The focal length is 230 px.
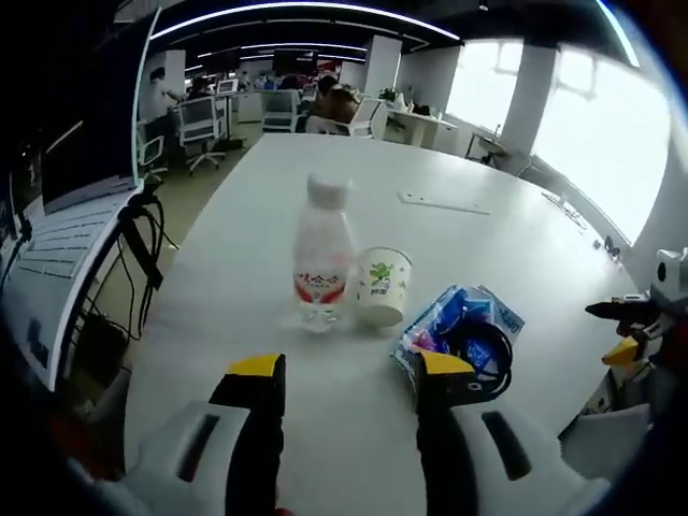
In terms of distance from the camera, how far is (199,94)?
1.67 meters

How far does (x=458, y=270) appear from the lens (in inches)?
14.35

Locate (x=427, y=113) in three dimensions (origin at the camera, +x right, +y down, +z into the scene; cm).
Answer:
(123.4, -231.1, 299.9)

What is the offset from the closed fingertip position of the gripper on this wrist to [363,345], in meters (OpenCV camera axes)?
(0.017, 0.051, 0.120)

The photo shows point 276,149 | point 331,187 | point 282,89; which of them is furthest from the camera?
point 282,89

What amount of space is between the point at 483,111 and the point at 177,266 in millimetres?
4283

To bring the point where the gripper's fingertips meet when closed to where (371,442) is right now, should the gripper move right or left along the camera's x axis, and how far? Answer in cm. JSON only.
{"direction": "right", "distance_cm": 2.2}

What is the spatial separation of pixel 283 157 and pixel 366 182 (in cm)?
28.6

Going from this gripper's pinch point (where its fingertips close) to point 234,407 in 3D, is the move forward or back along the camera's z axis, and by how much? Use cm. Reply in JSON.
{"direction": "back", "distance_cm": 6.7}

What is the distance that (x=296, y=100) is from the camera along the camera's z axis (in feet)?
6.78

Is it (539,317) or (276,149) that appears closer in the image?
(539,317)

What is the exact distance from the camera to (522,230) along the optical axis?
21.45 inches

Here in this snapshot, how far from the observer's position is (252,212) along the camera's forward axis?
1.322 feet

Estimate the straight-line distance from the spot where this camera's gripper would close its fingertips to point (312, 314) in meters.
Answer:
0.10

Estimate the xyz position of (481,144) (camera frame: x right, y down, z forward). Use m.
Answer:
(1.798, -1.544, 2.488)

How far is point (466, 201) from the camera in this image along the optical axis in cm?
59.2

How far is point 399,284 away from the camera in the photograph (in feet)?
0.82

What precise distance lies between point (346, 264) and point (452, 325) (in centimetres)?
15.7

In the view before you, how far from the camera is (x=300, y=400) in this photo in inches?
7.38

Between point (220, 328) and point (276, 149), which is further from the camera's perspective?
point (276, 149)

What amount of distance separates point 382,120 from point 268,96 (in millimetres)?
1519

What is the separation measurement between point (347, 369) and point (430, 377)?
17.1 centimetres

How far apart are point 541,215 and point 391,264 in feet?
3.00

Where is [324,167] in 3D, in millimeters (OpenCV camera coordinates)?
(-76, -252, 606)

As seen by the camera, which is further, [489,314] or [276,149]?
[276,149]

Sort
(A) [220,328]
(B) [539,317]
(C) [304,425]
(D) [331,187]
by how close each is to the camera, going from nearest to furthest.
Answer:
(D) [331,187] → (C) [304,425] → (A) [220,328] → (B) [539,317]

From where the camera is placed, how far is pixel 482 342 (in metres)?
0.24
